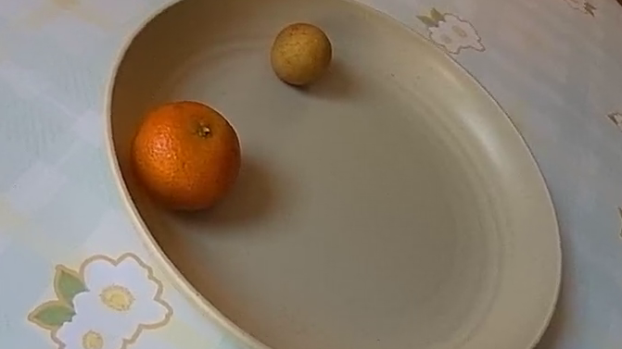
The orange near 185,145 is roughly 0.036m across.
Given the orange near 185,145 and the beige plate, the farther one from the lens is the beige plate.
